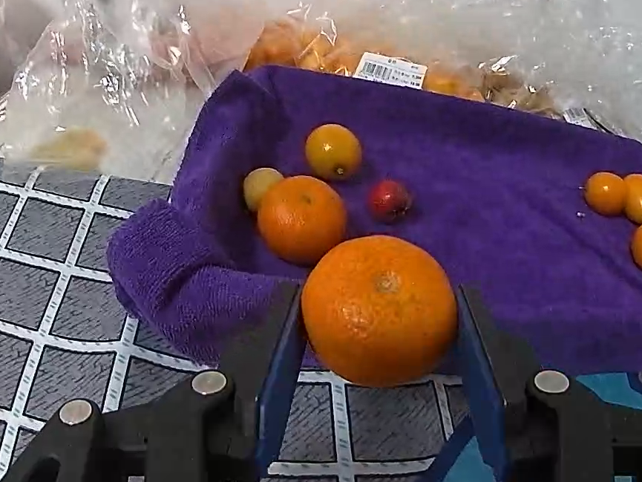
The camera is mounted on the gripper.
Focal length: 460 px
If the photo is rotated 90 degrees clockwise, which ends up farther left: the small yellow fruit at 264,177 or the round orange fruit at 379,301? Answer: The round orange fruit
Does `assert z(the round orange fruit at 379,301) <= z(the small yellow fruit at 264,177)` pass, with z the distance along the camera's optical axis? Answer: Yes
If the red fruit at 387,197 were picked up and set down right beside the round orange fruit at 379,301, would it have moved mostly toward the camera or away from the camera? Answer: Toward the camera
